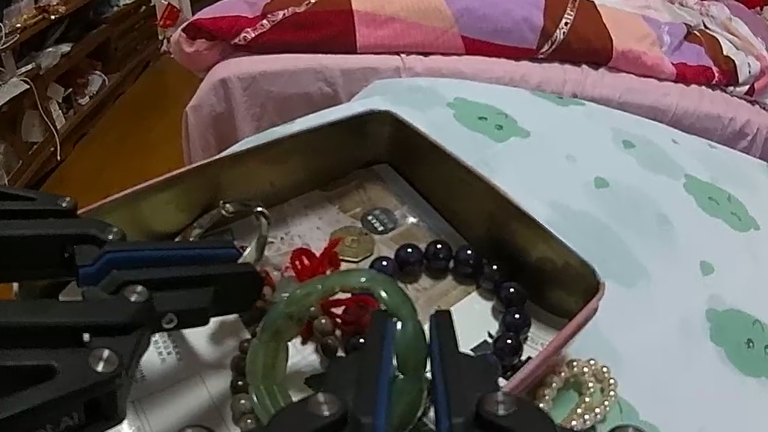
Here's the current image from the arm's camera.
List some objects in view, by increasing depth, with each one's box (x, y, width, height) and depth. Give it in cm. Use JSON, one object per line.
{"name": "red knotted cord", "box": [289, 238, 89, 103], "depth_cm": 16.1}
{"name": "dark bead bracelet", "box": [230, 239, 302, 183], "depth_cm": 19.5}

